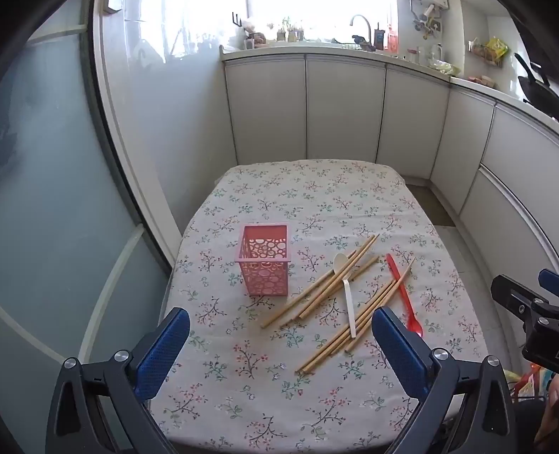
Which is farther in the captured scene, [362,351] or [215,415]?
[362,351]

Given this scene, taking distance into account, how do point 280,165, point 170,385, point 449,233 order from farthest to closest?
1. point 449,233
2. point 280,165
3. point 170,385

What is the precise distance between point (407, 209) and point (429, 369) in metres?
0.58

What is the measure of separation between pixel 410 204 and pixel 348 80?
0.74m

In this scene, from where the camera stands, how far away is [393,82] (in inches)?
32.64

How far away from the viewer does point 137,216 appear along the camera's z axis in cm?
32.0

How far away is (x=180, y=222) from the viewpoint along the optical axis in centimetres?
67.5

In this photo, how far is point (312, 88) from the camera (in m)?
0.93

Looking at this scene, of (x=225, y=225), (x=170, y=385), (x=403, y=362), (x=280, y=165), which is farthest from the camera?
(x=280, y=165)

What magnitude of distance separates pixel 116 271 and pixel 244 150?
1076 millimetres

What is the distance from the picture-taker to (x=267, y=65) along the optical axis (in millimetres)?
869

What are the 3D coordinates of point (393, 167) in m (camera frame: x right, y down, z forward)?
(0.677, -0.369, 1.155)

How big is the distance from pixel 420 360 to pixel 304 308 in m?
0.29

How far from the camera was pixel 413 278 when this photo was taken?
0.37 meters

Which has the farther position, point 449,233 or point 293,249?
point 449,233

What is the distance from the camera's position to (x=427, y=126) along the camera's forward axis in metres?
0.94

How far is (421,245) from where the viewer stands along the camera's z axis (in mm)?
427

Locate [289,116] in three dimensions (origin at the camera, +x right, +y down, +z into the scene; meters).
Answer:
(0.053, -0.581, 1.047)

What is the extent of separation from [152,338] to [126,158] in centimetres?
31.4

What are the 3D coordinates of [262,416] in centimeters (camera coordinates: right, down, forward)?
(-2.4, 25.2, 21.1)

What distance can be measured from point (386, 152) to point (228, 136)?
2.901 ft

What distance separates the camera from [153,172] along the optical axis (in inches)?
13.63

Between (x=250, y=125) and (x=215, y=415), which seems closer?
(x=215, y=415)
